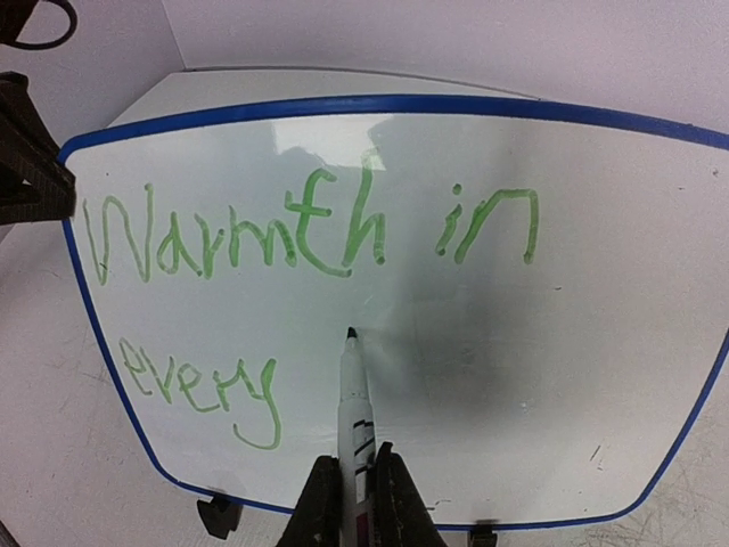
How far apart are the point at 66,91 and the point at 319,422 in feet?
2.249

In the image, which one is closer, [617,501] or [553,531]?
[617,501]

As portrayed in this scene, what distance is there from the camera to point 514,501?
17.0 centimetres

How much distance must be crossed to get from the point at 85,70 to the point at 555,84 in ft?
2.489

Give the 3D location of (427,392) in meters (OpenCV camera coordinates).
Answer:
(0.028, 0.046, 0.149)

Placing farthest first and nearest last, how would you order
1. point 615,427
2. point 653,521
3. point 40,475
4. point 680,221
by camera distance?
point 40,475 > point 653,521 > point 615,427 > point 680,221

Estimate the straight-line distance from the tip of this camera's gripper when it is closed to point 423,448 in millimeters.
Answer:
78

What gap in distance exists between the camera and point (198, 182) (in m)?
0.129

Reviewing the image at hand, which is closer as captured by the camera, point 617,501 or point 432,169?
point 432,169

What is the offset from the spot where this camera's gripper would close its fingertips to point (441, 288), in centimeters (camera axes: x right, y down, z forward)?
(2.7, -4.7, 3.7)

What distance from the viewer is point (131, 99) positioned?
62.4 cm

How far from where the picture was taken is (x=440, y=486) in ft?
0.561

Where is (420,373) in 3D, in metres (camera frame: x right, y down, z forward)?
(0.025, 0.037, 0.146)

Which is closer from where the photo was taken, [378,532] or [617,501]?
[378,532]

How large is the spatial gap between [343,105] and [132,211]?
9.2cm

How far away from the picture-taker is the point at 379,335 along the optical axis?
0.465 ft

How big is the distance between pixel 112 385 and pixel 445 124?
32.4cm

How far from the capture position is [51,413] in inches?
10.63

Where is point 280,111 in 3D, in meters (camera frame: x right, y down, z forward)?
(-0.024, -0.052, 0.115)

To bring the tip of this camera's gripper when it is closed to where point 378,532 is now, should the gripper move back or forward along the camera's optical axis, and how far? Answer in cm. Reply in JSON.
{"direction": "back", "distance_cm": 2.8}

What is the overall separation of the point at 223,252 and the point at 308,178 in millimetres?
43

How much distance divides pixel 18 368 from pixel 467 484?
1.411 ft

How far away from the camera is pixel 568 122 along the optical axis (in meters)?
0.103

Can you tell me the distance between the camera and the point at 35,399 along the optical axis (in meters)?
0.279

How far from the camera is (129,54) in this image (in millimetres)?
581

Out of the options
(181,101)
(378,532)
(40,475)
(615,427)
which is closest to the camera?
(378,532)

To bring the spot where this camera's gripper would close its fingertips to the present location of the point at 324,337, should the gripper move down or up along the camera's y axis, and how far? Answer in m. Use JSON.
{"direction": "up", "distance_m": 0.028}
